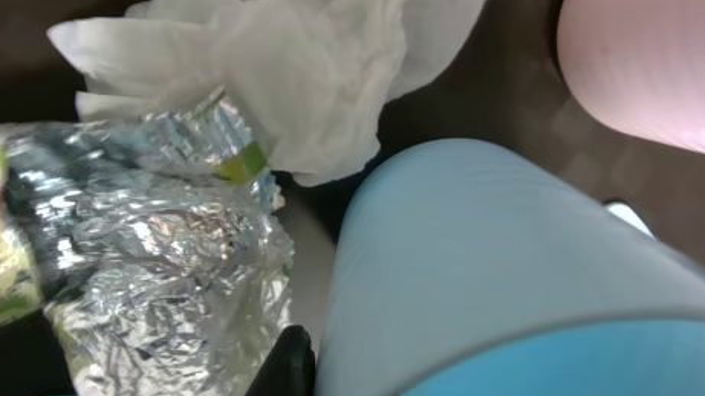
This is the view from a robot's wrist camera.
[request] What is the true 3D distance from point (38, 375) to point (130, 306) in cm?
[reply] 5.7 centimeters
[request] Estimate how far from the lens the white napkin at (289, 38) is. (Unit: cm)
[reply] 11.3 centimeters
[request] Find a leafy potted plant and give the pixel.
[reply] This image doesn't seem to have a leafy potted plant in it.
